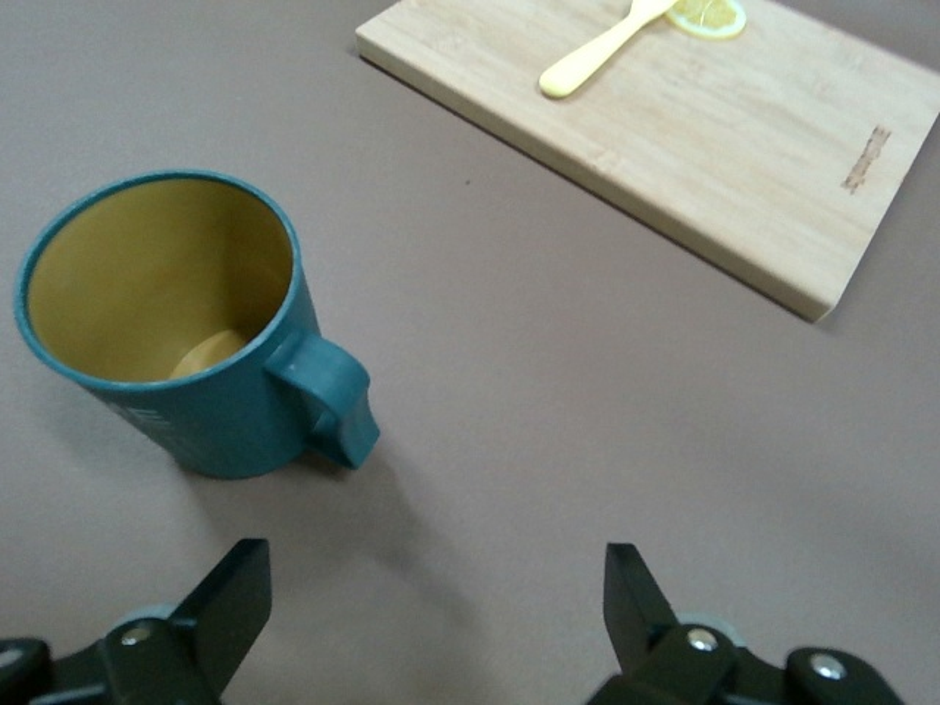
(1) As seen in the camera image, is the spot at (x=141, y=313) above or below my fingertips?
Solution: above
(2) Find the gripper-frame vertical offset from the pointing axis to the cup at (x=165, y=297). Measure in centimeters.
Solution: up by 8.1
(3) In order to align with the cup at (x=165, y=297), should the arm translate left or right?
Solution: left
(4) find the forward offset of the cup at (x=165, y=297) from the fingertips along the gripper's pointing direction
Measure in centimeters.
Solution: 6.5
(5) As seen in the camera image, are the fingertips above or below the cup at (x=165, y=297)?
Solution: below
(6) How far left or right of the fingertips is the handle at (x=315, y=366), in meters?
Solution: left by 0.039
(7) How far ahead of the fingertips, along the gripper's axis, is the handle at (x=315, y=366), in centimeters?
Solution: 1.6
